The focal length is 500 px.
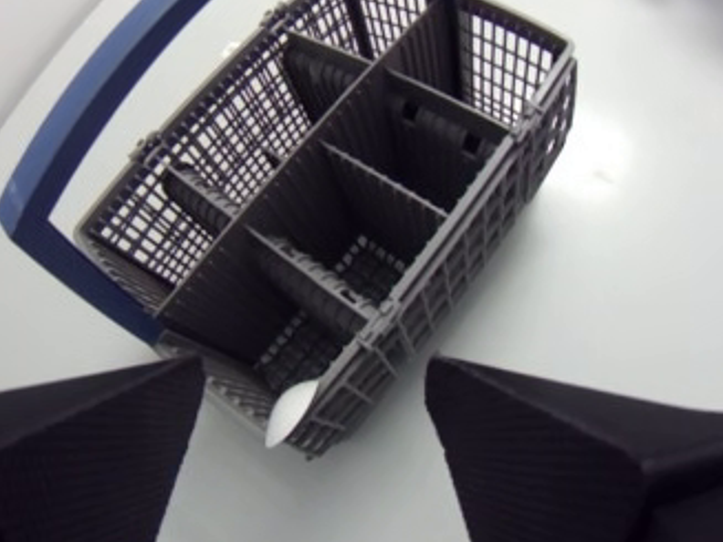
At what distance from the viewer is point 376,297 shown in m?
0.295

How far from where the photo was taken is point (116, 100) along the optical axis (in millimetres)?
118

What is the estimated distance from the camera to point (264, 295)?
25.2 cm

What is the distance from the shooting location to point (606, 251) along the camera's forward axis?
0.285 meters

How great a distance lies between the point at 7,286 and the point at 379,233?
0.337 metres

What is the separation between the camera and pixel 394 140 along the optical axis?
261 millimetres

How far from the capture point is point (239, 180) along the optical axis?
0.982 feet

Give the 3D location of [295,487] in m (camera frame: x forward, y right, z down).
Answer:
(0.271, -0.036, 0.127)

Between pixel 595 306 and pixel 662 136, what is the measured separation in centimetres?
14.0

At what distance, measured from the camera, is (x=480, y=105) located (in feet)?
0.950

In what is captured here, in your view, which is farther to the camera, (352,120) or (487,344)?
(487,344)

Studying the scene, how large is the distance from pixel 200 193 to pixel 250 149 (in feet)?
0.209

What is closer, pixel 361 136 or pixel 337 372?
pixel 337 372

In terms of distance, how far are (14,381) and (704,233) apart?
523 millimetres

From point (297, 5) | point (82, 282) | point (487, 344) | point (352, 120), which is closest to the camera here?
point (82, 282)

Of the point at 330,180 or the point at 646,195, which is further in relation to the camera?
the point at 646,195

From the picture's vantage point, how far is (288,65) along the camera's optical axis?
0.885 ft

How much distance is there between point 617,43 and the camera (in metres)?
0.336

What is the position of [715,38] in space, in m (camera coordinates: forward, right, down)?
(0.321, 0.315, -0.192)

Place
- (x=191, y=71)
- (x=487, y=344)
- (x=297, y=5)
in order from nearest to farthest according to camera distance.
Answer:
(x=297, y=5)
(x=487, y=344)
(x=191, y=71)

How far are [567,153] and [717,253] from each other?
0.125 meters

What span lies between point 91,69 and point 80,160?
0.084 feet

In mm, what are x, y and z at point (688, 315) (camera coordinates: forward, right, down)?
(260, 202, 30)
